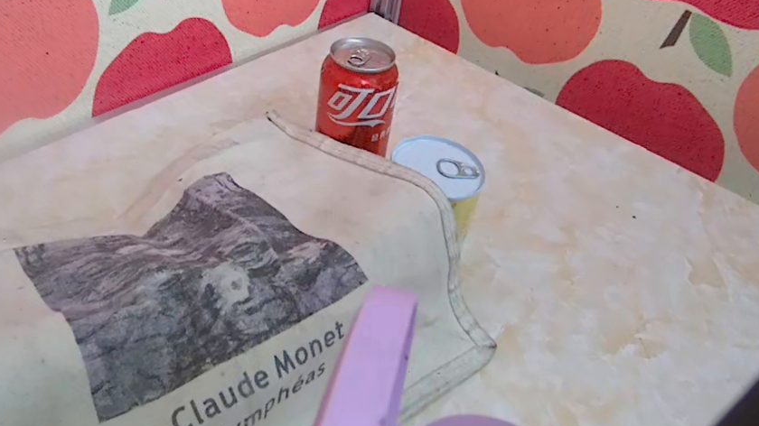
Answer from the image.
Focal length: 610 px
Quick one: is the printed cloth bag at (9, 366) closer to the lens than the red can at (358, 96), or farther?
closer

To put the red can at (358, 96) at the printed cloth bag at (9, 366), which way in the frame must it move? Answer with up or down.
down

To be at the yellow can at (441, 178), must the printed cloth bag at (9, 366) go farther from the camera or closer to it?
farther

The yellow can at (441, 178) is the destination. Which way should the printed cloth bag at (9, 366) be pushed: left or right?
right

